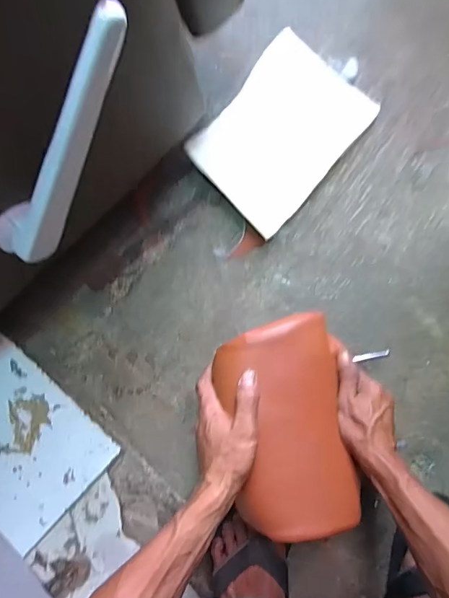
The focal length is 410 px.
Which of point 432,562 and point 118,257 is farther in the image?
point 118,257

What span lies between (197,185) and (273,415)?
1.102 ft

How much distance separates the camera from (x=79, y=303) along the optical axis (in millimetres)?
622

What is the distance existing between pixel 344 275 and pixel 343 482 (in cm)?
26.9

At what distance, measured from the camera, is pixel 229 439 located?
0.412m

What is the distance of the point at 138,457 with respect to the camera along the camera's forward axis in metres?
0.590

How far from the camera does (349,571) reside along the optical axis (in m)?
0.516

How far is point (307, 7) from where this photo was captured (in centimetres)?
59.9

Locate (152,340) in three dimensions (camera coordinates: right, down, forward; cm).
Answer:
(-10.1, 6.4, 59.6)

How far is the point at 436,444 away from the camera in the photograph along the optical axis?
1.672ft

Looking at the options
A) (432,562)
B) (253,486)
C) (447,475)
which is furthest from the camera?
(447,475)

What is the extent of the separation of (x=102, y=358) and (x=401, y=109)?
526 mm

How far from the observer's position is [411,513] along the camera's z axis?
1.206 feet

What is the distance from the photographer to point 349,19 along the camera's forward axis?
1.909ft

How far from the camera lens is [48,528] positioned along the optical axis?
0.586 m

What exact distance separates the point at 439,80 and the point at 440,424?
440 mm

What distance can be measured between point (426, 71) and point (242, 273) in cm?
34.1

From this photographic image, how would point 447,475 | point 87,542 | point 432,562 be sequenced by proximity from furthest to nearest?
point 87,542
point 447,475
point 432,562

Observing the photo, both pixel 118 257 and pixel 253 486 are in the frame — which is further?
pixel 118 257

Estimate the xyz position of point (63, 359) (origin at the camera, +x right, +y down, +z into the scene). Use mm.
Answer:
(-233, 94, 618)

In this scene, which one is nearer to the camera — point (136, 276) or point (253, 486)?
point (253, 486)

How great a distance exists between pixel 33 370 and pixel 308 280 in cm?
41.5

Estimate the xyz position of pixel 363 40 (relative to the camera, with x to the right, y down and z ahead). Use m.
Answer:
(0.182, -0.326, 0.572)
